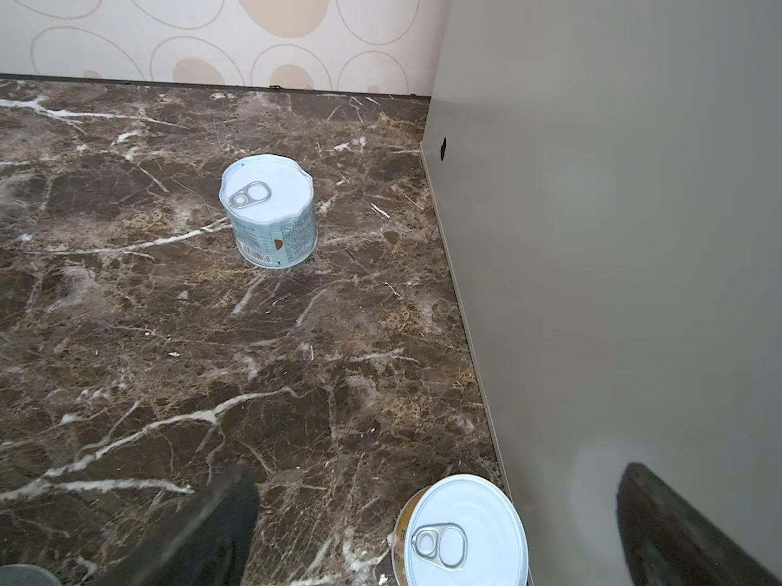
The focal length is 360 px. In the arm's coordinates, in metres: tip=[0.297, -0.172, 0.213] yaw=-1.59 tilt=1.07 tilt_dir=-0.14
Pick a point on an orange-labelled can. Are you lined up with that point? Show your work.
Orange-labelled can: pixel (463, 540)
Where the gripper would land if lowered vertically: (370, 525)
Gap right in the picture ≈ 0.051 m
Gap up in the picture ≈ -0.009 m
Picture right, in the arm's axes = (cos(yaw), sin(yaw)) = (cos(-1.59), sin(-1.59)) = (-0.019, -1.000)
Picture up, in the arm's axes = (-sin(yaw), cos(yaw)) = (1.000, -0.019)
Move = gap right × picture right + gap up × picture up = 0.051 × (-0.019, -1.000) + (-0.009) × (1.000, -0.019) = (-0.010, -0.051) m
Goal = tip + move = (0.297, -0.172) + (-0.010, -0.051) = (0.287, -0.223) m
Distance to move = √((-0.010)² + (-0.051)²) = 0.052 m
Lined up (within 0.02 m)? 0.052 ≥ 0.02, so no
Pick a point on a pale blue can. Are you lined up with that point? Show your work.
Pale blue can: pixel (268, 217)
Where the gripper would land if lowered vertically: (370, 525)
Gap right in the picture ≈ -0.106 m
Gap up in the picture ≈ 0.198 m
Picture right, in the arm's axes = (cos(yaw), sin(yaw)) = (cos(-1.59), sin(-1.59)) = (-0.019, -1.000)
Picture up, in the arm's axes = (-sin(yaw), cos(yaw)) = (1.000, -0.019)
Move = gap right × picture right + gap up × picture up = -0.106 × (-0.019, -1.000) + 0.198 × (1.000, -0.019) = (0.200, 0.102) m
Goal = tip + move = (0.297, -0.172) + (0.200, 0.102) = (0.497, -0.070) m
Distance to move = √(0.200² + 0.102²) = 0.225 m
Lined up (within 0.02 m)? 0.225 ≥ 0.02, so no
